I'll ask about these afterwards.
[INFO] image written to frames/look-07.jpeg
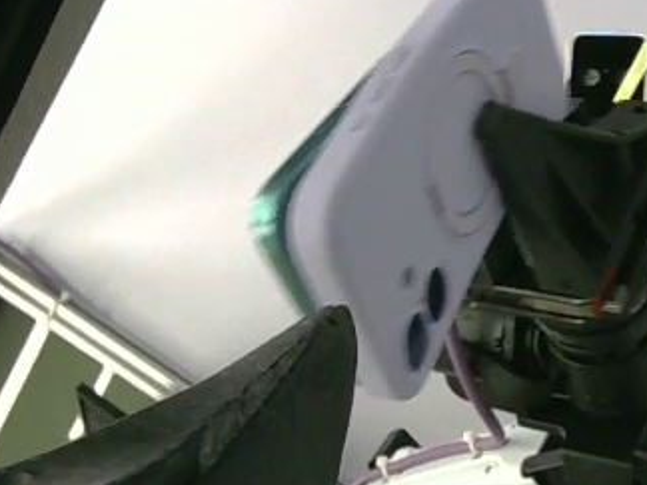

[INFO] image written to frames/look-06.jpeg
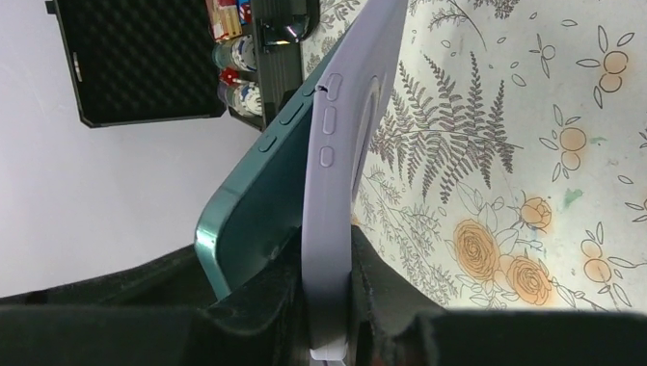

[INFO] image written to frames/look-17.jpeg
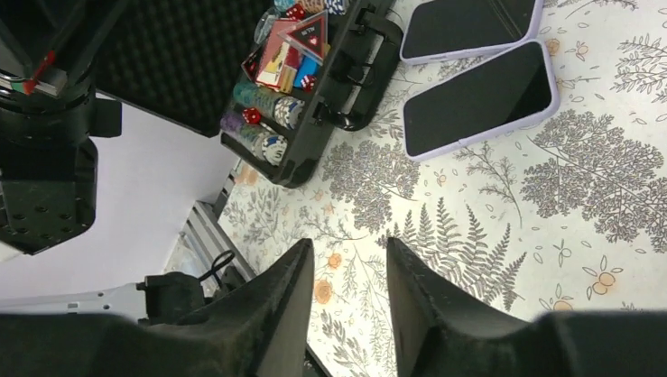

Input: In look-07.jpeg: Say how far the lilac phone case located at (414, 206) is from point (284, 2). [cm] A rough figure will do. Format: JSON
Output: {"estimate_cm": 68}
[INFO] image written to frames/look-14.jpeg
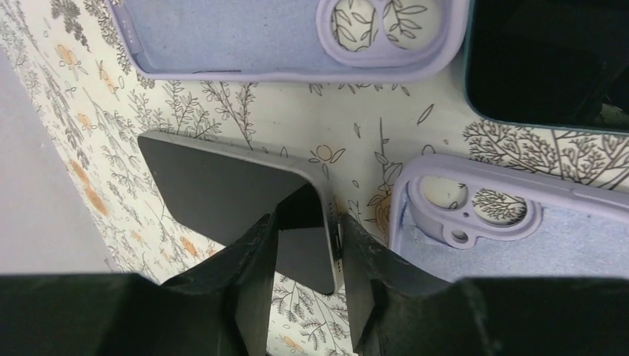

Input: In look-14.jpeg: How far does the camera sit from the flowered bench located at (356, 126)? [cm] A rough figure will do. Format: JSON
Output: {"estimate_cm": 12}
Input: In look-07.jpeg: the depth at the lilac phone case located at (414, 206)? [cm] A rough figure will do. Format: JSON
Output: {"estimate_cm": 23}
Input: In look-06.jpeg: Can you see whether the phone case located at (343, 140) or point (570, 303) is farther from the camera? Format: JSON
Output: {"estimate": "point (570, 303)"}
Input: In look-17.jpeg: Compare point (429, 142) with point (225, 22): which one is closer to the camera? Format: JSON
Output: {"estimate": "point (429, 142)"}
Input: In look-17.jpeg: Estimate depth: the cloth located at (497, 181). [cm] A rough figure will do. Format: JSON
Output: {"estimate_cm": 34}
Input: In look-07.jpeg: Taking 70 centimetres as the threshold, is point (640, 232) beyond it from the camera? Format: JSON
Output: {"estimate": false}
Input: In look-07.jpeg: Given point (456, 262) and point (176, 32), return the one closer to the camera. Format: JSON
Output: {"estimate": "point (456, 262)"}
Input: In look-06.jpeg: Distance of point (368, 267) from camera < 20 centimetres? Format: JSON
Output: {"estimate": true}
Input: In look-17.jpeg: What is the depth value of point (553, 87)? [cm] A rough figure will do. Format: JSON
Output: {"estimate_cm": 31}
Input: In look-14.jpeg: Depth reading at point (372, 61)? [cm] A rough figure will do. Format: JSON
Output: {"estimate_cm": 10}
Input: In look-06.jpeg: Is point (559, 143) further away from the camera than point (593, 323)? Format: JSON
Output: {"estimate": true}
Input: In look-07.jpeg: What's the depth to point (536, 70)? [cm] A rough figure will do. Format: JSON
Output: {"estimate_cm": 29}
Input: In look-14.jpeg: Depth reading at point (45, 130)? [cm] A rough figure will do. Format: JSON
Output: {"estimate_cm": 32}
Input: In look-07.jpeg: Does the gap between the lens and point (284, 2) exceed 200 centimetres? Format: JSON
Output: {"estimate": false}
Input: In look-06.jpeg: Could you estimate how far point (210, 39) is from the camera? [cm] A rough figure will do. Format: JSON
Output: {"estimate_cm": 63}
